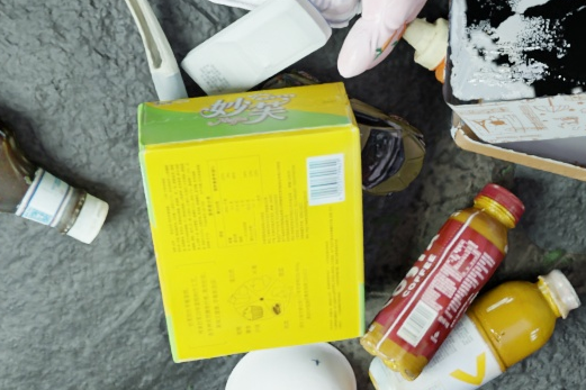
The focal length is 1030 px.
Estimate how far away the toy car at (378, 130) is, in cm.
83.3
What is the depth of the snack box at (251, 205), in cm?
79.4
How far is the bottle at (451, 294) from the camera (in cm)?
85.8
